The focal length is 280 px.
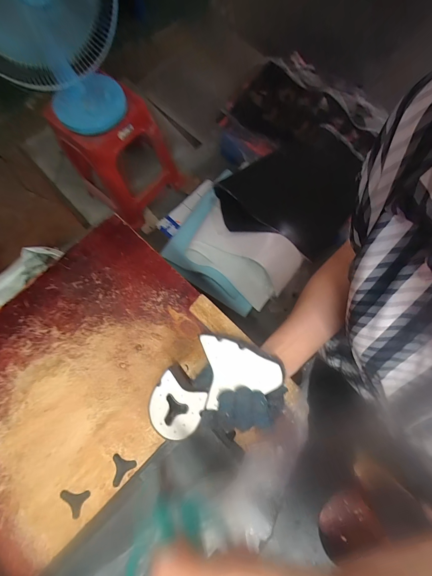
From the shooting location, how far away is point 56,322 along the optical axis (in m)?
0.46

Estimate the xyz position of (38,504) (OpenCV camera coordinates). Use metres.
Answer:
(-0.243, 0.295, 0.385)

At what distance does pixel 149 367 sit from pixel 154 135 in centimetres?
105.1

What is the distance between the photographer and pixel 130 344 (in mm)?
446

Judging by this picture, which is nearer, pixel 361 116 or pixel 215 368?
pixel 215 368

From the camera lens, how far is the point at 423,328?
0.725 ft

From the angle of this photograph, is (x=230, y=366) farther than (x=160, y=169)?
No

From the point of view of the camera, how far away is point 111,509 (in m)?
0.38

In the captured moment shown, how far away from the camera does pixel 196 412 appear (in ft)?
1.23

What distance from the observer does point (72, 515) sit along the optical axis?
37.9cm

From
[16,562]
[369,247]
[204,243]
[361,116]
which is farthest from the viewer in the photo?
[361,116]

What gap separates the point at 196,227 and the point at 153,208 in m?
0.28

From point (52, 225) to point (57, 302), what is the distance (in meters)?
1.23

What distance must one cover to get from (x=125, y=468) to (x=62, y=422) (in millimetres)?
115

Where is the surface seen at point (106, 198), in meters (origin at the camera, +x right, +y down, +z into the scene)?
(-0.496, -0.405, 1.283)

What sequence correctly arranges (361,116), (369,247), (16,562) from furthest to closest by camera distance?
(361,116) → (16,562) → (369,247)

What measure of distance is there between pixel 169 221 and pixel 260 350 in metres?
1.06

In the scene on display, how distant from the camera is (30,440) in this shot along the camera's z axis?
1.346 feet

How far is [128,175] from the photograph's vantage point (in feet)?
4.14

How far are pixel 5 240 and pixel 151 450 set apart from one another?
1.54m

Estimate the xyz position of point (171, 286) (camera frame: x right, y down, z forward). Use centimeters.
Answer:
(-7.5, -0.3, 47.0)

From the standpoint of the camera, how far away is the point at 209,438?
0.39 metres

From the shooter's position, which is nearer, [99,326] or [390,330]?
[390,330]
